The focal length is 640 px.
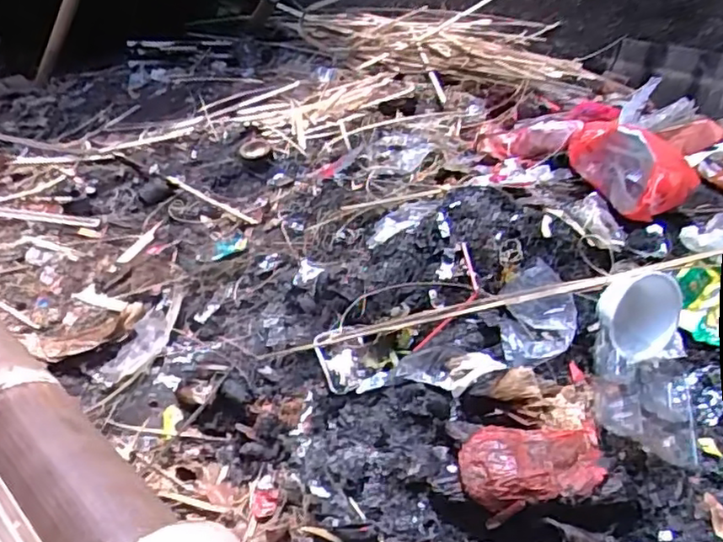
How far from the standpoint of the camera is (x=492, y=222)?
3.483 feet

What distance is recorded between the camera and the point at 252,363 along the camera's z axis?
108.1 cm

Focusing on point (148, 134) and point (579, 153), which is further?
point (148, 134)

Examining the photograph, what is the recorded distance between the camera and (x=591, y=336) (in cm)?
95.7

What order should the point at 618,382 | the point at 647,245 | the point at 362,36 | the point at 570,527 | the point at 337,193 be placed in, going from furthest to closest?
the point at 362,36
the point at 337,193
the point at 647,245
the point at 618,382
the point at 570,527

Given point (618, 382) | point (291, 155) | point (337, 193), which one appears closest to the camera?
point (618, 382)

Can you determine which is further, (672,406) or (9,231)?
(9,231)

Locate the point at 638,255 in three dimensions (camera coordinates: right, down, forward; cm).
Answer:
(48.1, -2.7, 110.7)

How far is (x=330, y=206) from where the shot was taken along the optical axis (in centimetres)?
135.1

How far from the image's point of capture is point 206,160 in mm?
1862

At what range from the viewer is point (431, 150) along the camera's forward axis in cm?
152.7

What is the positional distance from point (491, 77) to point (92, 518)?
7.475 ft

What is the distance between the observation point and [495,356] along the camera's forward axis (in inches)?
37.11

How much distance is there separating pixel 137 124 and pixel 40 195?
48.2 centimetres

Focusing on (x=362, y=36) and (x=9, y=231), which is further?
(x=362, y=36)

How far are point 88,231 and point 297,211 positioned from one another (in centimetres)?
55.2

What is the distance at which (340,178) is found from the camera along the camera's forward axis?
4.809 feet

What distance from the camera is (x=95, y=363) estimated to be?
3.590 ft

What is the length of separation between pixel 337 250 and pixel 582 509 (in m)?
0.649

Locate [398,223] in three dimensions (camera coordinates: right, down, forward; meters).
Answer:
(0.072, -0.091, 1.216)

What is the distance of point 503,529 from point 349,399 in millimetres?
285

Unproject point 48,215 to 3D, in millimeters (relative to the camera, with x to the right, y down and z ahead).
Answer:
(-807, -144, 1641)

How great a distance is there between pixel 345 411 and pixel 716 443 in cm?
53.5
